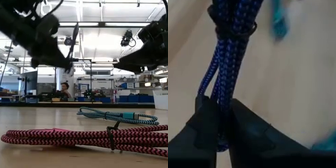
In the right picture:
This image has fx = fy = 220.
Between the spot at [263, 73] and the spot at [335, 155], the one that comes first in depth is the spot at [335, 155].
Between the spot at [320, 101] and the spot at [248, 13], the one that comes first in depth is the spot at [248, 13].
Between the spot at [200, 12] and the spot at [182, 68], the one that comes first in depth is the spot at [182, 68].
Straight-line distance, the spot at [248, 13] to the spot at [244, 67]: 22.6 centimetres.
